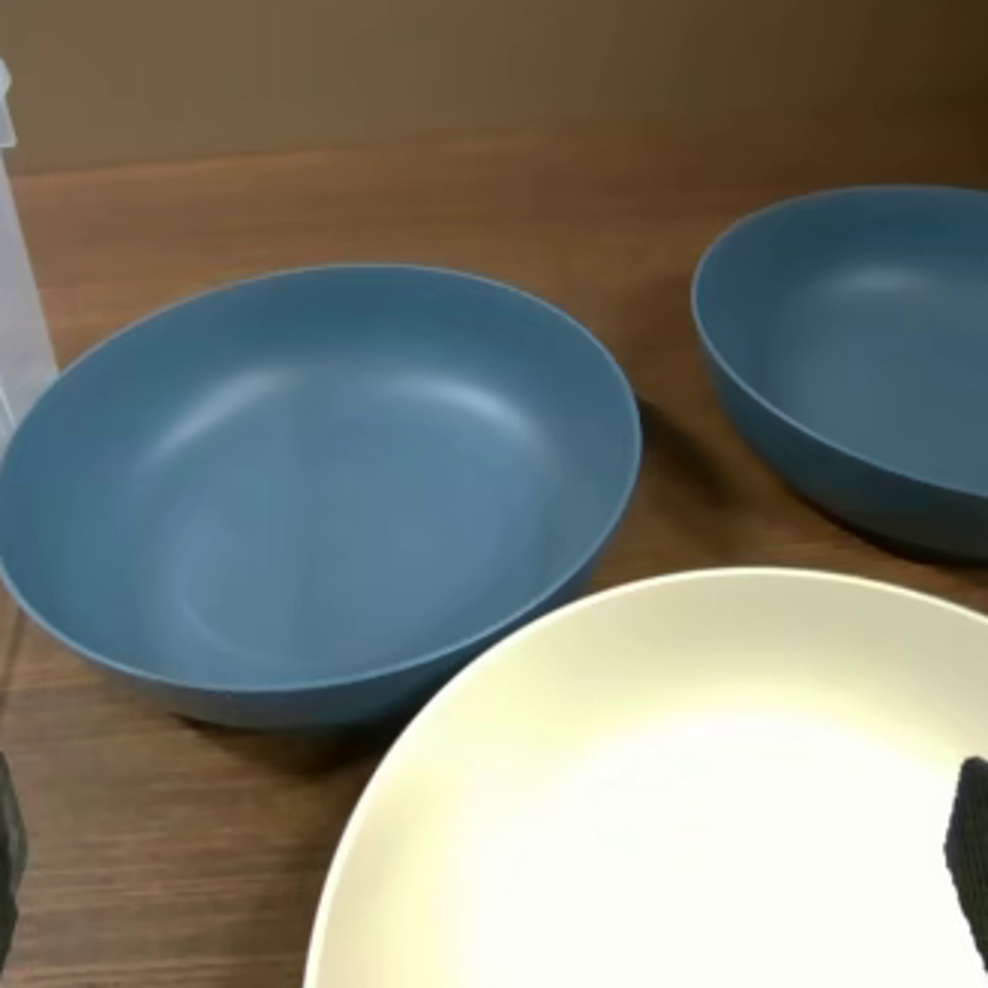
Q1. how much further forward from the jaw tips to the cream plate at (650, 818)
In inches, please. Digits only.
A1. 4.7

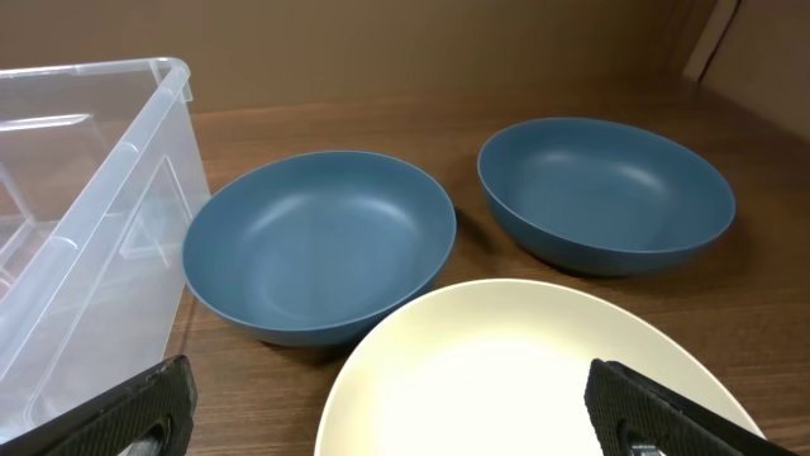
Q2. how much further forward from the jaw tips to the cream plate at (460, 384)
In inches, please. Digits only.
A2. 4.7

